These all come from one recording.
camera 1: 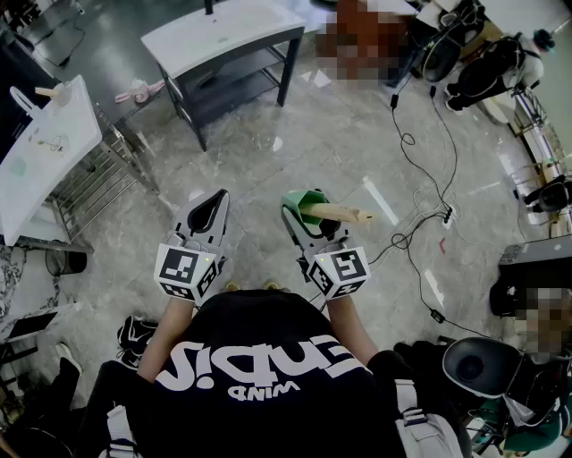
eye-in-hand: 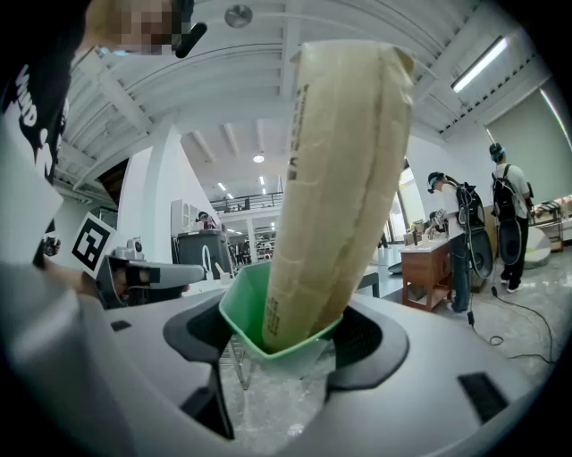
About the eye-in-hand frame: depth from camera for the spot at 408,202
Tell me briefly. 3.54 m from the camera.
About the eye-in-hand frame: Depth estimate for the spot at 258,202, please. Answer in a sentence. It's 7.45 m away.
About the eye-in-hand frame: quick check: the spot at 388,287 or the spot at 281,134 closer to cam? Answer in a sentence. That's the spot at 388,287.
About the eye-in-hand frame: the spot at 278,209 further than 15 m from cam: nope
